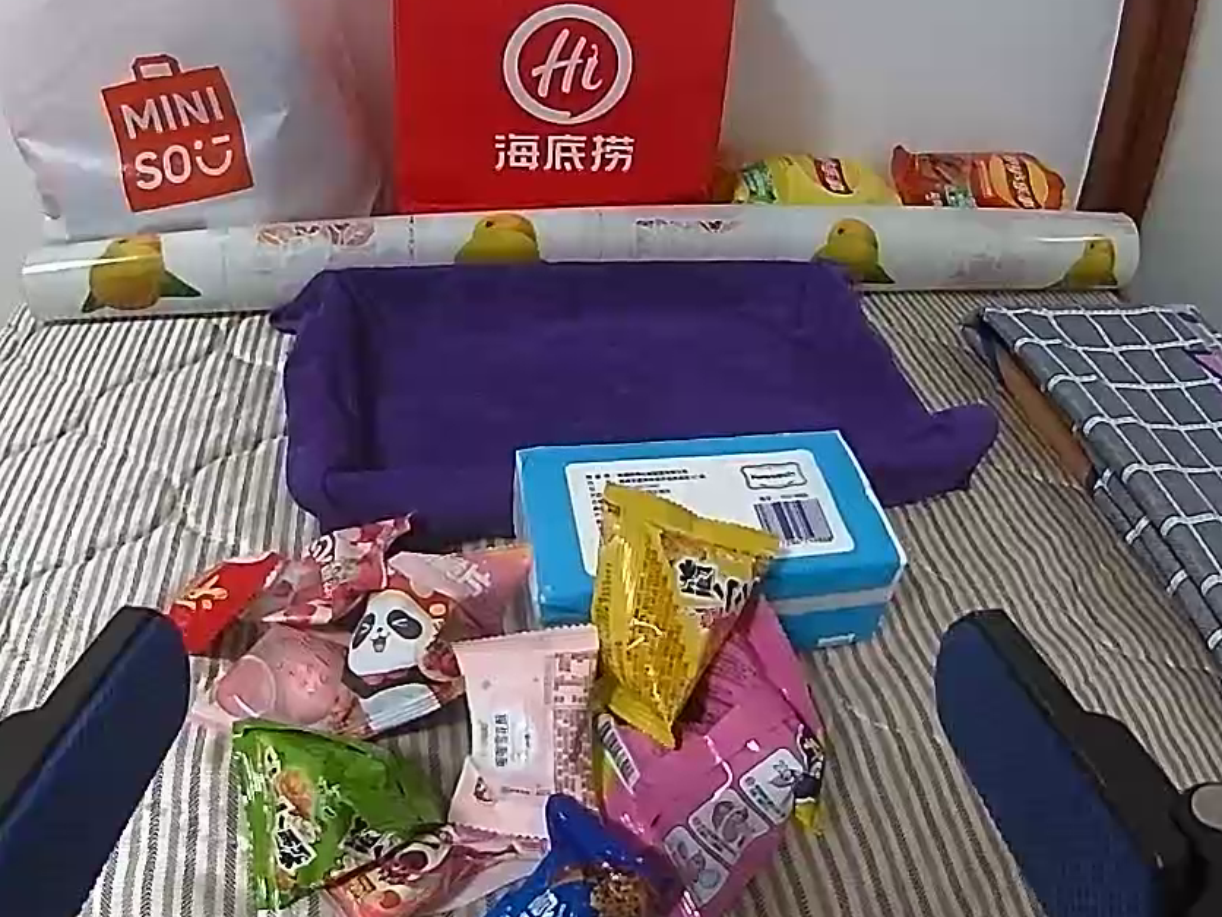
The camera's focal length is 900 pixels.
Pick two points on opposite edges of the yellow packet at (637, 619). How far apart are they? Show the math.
Actual span ≈ 7.4 cm
Endpoints: (600, 690), (695, 512)
Span in pixels = √((695 - 600)² + (690 - 512)²) = 202 px
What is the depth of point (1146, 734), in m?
0.329
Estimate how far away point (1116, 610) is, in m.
0.399
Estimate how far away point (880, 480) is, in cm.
44.5
